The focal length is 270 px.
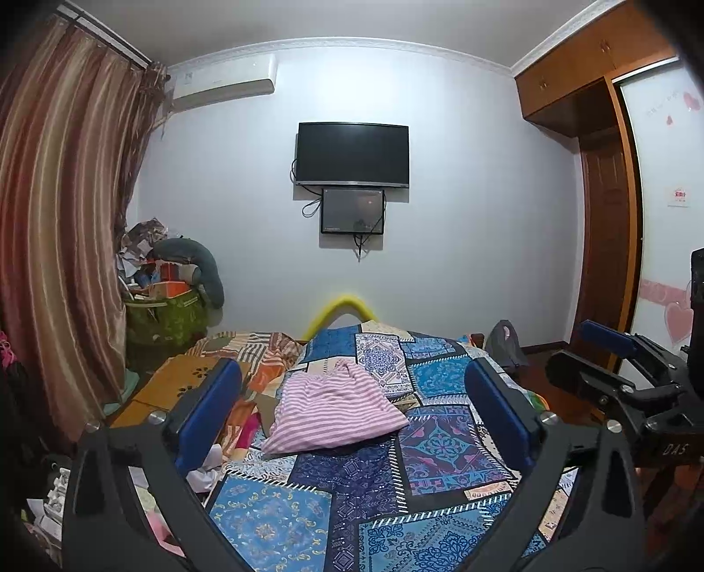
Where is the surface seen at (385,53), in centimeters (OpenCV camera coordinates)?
(25.8, -177.2, 150.9)

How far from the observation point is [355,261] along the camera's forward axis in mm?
1769

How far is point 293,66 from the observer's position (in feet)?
4.93

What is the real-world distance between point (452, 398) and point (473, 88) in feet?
7.25

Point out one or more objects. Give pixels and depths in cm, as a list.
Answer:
- wall [462, 220]: 175.8 cm

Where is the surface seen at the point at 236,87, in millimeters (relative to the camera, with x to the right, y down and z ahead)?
(-822, -1403, 1427)

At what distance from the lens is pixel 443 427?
0.51m

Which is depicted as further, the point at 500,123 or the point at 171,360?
the point at 500,123

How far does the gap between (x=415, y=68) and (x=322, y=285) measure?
5.911ft

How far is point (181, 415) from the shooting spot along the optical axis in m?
0.07

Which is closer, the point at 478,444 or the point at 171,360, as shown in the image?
the point at 478,444

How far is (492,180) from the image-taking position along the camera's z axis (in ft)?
5.63

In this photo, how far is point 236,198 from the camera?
165.8cm

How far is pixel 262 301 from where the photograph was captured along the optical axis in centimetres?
177.7

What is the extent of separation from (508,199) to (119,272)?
2799mm

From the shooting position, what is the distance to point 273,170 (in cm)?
164.3

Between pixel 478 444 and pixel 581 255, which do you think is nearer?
pixel 478 444

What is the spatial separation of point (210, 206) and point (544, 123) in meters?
2.78
